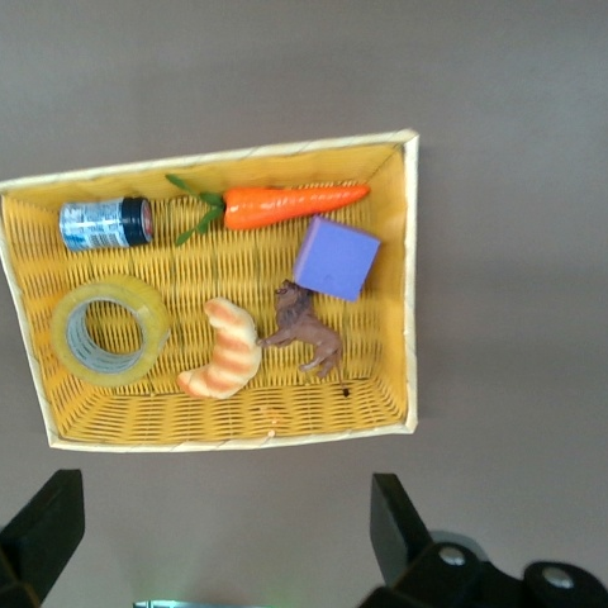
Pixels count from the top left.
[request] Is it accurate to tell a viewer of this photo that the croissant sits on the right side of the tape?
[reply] yes
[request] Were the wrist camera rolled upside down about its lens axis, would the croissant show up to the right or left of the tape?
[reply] left
